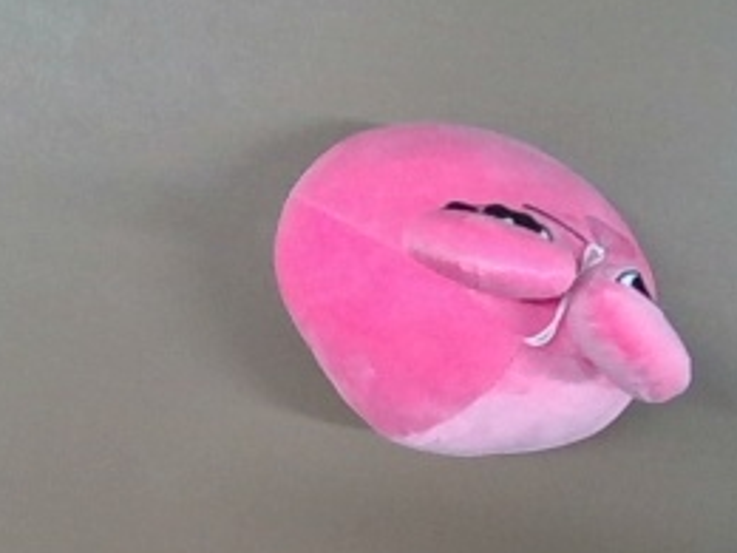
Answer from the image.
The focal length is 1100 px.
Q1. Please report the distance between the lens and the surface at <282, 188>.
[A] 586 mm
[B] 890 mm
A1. A

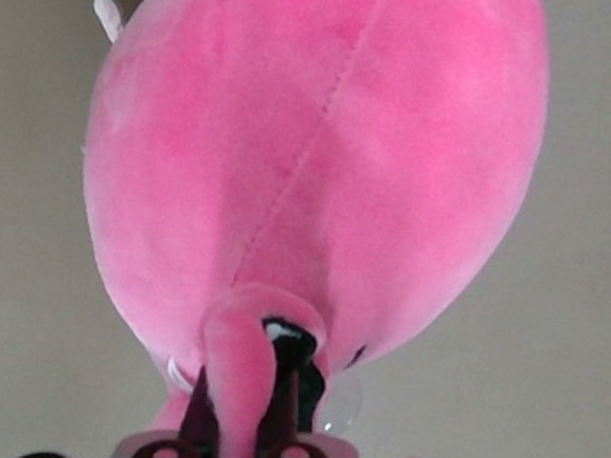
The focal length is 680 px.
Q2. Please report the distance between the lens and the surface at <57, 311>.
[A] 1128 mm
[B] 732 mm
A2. B

